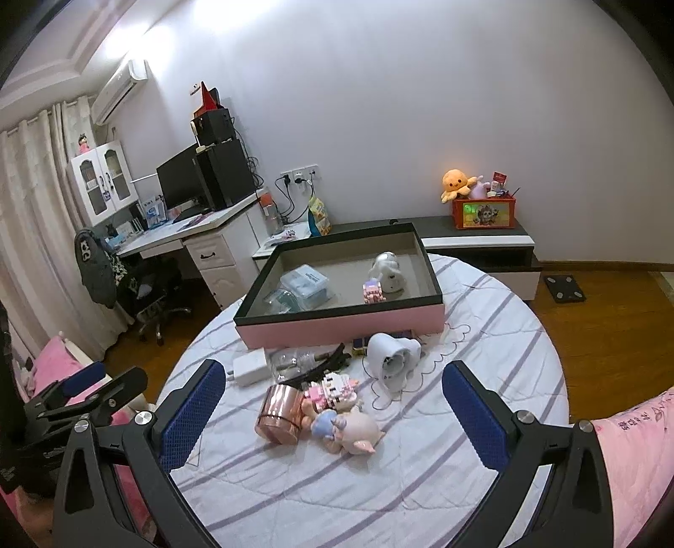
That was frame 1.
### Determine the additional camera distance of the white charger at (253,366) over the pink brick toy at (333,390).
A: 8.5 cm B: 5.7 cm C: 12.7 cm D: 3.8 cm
B

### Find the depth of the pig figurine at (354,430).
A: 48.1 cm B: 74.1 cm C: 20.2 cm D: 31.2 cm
C

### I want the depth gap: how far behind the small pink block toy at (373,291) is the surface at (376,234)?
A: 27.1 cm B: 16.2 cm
B

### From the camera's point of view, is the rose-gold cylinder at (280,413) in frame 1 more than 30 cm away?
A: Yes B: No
B

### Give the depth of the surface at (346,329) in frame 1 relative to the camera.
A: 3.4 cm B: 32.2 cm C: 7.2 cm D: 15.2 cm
B

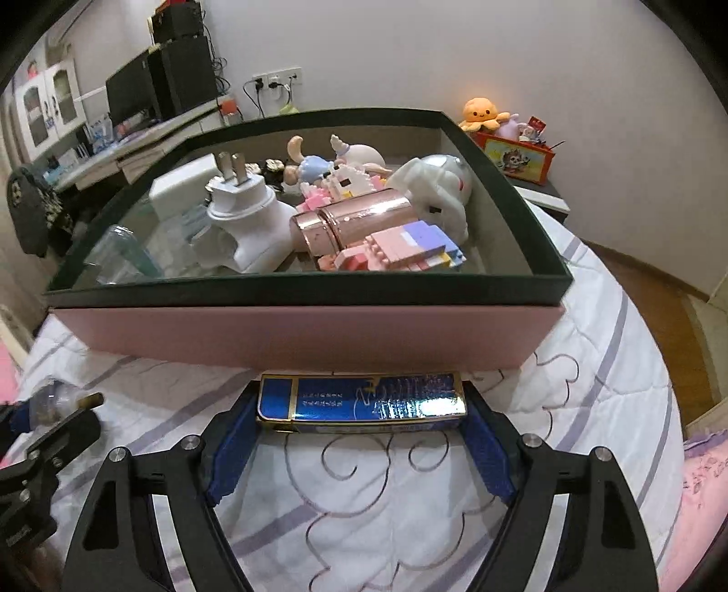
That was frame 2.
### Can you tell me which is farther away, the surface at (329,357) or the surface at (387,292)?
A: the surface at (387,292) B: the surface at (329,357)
B

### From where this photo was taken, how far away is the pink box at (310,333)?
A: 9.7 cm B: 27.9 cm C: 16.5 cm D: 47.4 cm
A

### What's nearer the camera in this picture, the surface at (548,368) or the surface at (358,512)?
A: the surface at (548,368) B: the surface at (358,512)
B

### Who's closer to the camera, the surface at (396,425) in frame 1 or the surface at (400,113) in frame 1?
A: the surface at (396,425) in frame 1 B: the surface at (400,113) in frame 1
A

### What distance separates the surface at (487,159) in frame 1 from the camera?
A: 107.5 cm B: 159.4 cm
A

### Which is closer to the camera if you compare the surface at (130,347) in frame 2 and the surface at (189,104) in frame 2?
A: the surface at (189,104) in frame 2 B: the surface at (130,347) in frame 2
B

